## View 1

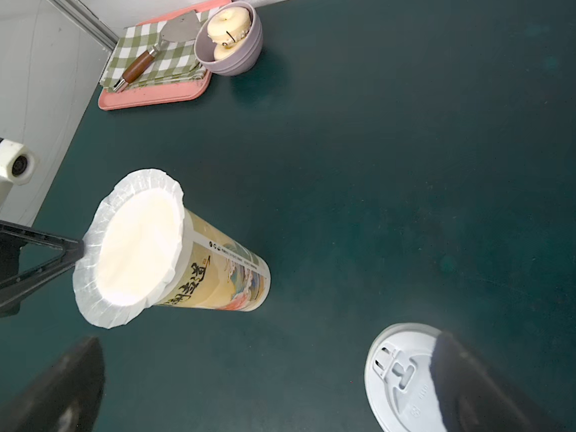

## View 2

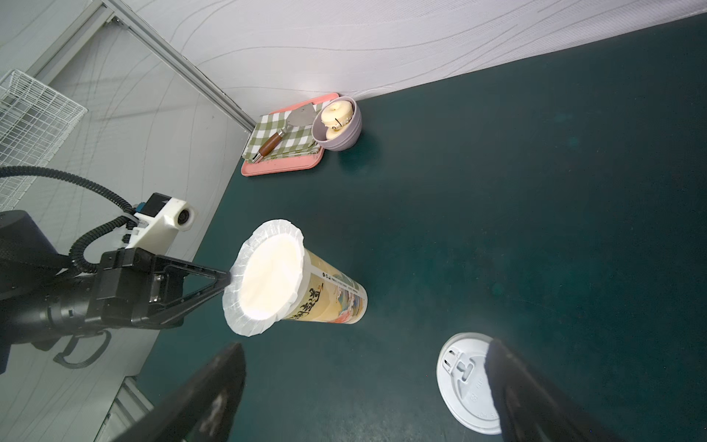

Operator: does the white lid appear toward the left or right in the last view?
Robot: left
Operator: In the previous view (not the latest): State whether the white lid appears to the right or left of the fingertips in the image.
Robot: left
